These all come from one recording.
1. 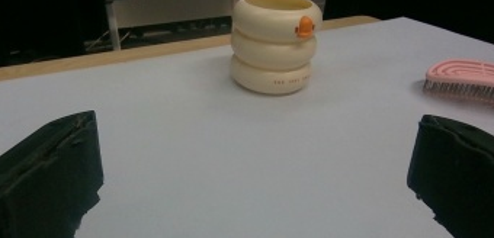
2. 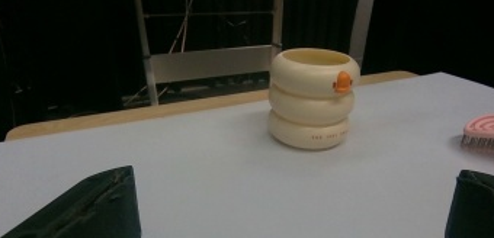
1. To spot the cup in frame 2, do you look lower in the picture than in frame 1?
yes
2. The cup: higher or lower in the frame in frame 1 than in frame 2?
higher
